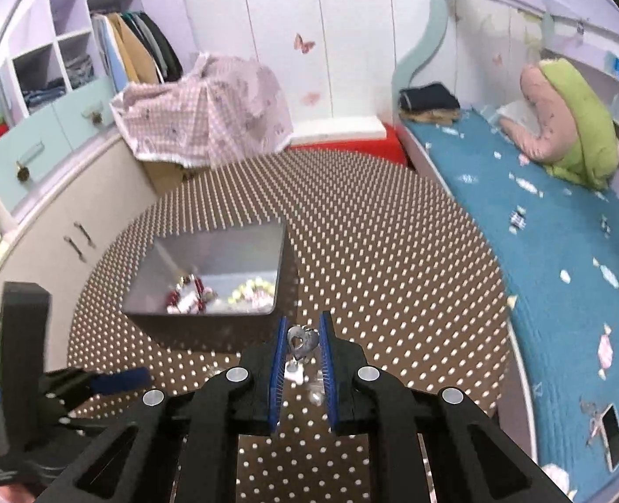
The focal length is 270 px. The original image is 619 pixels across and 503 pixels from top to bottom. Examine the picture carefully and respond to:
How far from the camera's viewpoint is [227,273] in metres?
0.292

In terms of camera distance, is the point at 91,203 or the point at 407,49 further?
the point at 407,49

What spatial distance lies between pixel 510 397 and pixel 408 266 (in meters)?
0.501

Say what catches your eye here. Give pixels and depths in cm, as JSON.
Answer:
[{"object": "tin", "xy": [200, 274], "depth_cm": 29.5}, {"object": "silver heart pendant", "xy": [301, 344], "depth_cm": 12.7}]

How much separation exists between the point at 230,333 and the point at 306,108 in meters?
1.614

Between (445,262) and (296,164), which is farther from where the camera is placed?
(296,164)

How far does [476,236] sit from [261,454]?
0.317 metres

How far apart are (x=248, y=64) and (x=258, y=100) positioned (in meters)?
0.231

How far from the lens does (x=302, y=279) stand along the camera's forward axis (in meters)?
0.279

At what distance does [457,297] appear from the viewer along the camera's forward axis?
232mm

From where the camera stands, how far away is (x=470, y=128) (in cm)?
117.0

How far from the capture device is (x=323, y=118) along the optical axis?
61.22 inches

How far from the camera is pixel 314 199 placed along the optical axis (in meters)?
0.375

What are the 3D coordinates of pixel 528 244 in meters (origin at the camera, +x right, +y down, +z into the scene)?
(0.647, -0.026, 0.608)

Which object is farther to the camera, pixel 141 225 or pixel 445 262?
pixel 141 225

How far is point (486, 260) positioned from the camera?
0.841 ft

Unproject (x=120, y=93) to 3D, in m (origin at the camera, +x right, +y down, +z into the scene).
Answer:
(-0.758, -0.653, 0.766)

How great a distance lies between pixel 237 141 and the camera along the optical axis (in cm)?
95.6
